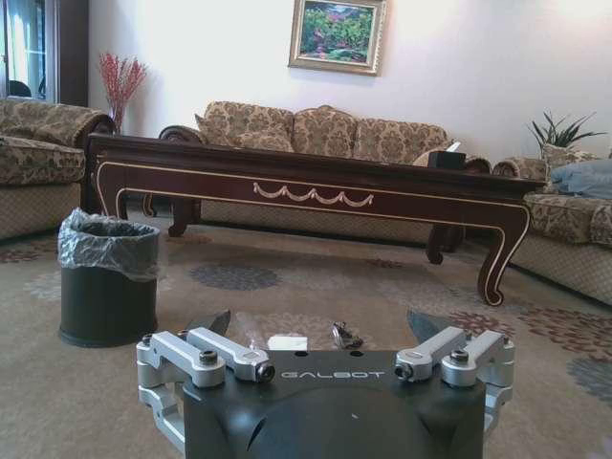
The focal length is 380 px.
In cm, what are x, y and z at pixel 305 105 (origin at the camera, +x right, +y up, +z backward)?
(3.4, 113.8, -336.9)

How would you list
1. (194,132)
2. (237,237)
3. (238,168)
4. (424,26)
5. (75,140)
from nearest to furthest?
1. (238,168)
2. (75,140)
3. (237,237)
4. (194,132)
5. (424,26)

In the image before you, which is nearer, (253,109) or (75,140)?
(75,140)

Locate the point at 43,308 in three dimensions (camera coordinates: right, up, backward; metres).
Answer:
(-0.721, -0.213, -1.037)

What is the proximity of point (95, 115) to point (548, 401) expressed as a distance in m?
2.30

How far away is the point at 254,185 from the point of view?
56.06 inches

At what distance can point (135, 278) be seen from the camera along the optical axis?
0.87 meters

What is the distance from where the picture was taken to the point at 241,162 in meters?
1.41

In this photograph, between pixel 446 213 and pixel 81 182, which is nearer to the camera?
pixel 446 213

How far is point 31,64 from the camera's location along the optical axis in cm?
319.0

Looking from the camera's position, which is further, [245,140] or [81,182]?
[245,140]

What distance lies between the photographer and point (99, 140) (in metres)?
1.36

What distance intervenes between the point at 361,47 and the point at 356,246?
1904 millimetres

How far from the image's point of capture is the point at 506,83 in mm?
3300

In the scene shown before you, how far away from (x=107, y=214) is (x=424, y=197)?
1195 millimetres

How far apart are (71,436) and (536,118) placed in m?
3.94

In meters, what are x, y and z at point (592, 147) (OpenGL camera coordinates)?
(2.614, 0.760, -3.344)

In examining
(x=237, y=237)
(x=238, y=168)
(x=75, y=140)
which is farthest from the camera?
(x=237, y=237)

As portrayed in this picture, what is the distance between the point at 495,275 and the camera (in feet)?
4.79

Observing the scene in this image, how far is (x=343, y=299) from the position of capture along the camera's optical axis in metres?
1.37

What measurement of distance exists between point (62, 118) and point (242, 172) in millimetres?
1241

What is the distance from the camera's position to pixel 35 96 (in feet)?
10.32

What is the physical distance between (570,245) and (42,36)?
13.539ft
